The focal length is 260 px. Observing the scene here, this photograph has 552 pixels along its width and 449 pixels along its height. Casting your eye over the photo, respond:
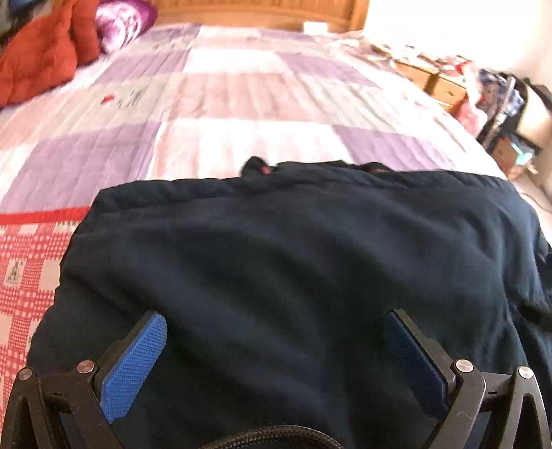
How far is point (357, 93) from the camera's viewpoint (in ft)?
1.927

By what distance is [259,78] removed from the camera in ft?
1.832

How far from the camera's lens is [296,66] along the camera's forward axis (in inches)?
26.17

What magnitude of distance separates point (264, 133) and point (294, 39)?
949 mm

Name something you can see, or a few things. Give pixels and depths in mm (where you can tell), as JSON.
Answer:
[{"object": "orange-red garment", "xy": [37, 58]}, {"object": "large dark navy garment", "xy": [293, 269], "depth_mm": 120}, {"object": "red checked blanket", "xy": [24, 276]}]

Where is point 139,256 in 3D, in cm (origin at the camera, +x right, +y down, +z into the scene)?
(-6.9, 1.1, 11.9)

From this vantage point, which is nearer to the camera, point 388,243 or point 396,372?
point 396,372

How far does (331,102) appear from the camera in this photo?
0.515 m

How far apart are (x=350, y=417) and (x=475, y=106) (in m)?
2.233

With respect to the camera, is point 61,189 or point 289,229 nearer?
point 289,229

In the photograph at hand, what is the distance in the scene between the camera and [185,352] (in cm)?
10.1

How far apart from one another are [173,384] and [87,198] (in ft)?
0.951

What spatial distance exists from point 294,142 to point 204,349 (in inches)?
13.95

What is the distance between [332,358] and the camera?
0.340ft

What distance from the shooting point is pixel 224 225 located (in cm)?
13.0

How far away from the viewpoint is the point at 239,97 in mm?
471

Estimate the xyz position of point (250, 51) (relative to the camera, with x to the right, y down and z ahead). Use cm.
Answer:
(-8.4, -62.9, 72.7)

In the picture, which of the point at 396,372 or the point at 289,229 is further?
the point at 289,229
